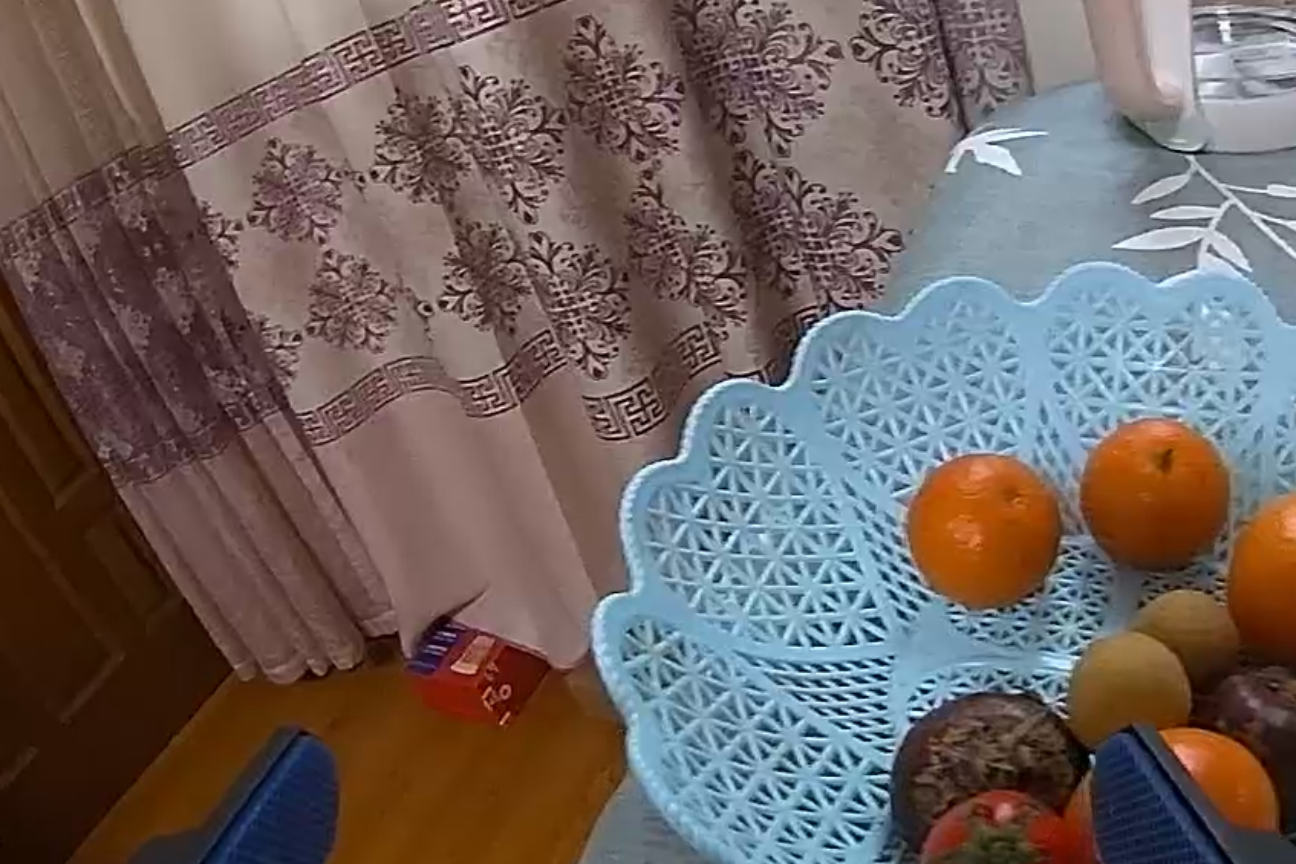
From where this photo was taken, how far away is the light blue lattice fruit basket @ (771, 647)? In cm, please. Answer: 21.7 centimeters
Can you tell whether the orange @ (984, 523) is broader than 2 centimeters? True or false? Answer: true
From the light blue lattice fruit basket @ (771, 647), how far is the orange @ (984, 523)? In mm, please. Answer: 58 millimeters
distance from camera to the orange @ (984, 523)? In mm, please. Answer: 216 millimeters
